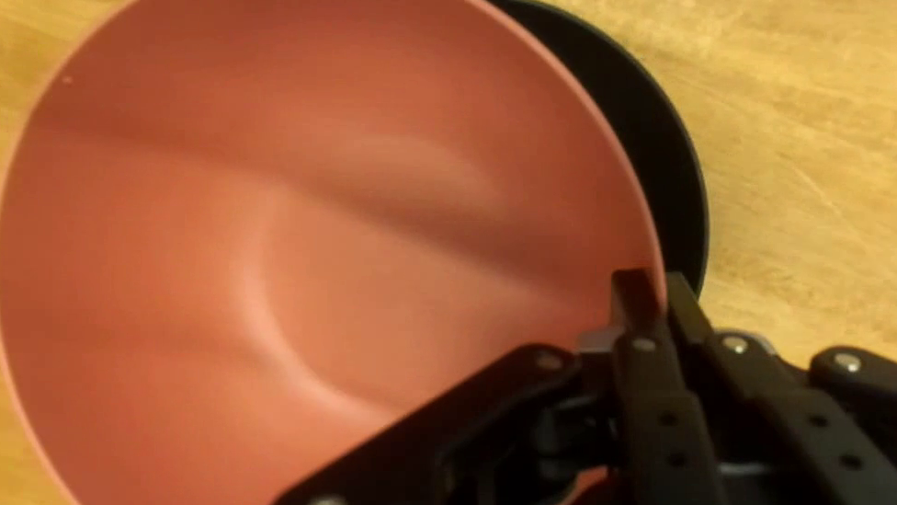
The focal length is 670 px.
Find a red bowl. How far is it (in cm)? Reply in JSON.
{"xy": [324, 209], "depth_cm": 22.3}
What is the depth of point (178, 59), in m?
0.168
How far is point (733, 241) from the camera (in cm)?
32.4
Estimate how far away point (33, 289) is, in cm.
17.2
